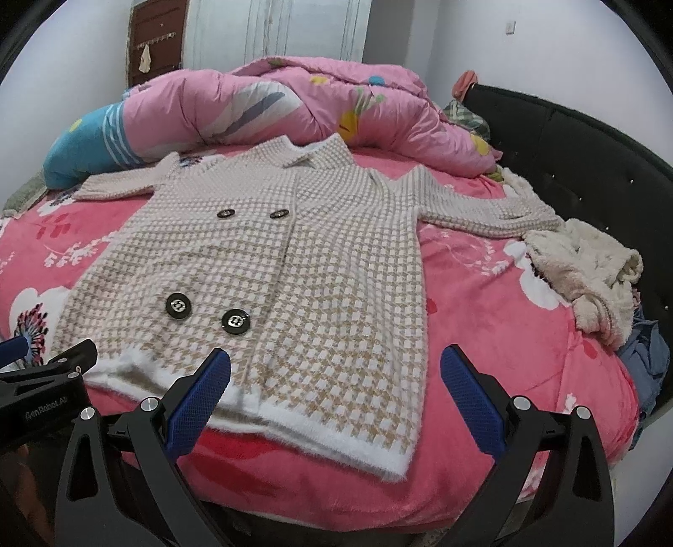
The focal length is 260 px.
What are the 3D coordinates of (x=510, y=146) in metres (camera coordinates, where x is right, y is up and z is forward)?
(0.747, 0.558, 0.799)

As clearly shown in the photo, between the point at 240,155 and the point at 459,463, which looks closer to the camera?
the point at 459,463

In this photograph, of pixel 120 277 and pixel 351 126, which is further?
pixel 351 126

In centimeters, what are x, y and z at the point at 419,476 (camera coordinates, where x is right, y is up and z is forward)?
(6.9, -15.8, 15.4)

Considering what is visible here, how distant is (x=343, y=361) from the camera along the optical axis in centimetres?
20.5

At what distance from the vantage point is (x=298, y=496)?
0.479 ft

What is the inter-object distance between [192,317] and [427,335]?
8.85 inches

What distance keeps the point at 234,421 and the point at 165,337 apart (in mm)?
99

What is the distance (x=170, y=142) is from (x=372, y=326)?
0.754 m

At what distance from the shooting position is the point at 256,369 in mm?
189

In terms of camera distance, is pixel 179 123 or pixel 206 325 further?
pixel 179 123

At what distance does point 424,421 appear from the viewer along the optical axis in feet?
0.606

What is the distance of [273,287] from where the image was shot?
0.259 m

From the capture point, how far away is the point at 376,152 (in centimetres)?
72.5

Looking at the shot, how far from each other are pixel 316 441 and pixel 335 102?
0.757 meters

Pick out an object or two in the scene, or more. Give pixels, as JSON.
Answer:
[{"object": "cream fleece garment", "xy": [589, 272]}]

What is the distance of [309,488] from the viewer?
0.488ft

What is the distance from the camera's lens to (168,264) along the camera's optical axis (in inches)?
10.30
